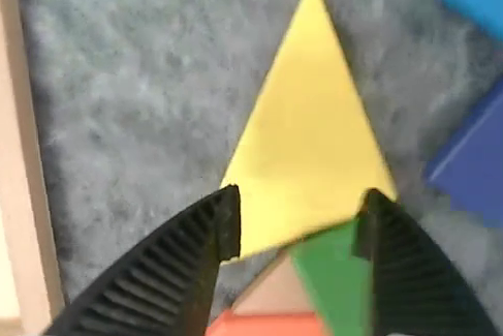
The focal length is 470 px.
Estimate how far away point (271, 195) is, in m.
0.143
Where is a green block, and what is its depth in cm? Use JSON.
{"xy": [334, 277], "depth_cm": 14.1}
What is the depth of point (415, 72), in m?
0.136
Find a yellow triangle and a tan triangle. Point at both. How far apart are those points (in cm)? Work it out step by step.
Yellow triangle: pixel (306, 159), depth ≈ 13.9 cm
Tan triangle: pixel (276, 293), depth ≈ 14.7 cm
Gap across the image ≈ 4.3 cm
Depth gap = 14.7 − 13.9 = 0.8 cm
Straight-line distance = √(gap across the image² + depth gap²) = √(4.3² + 0.8²) = 4.4 cm
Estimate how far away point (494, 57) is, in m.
0.134
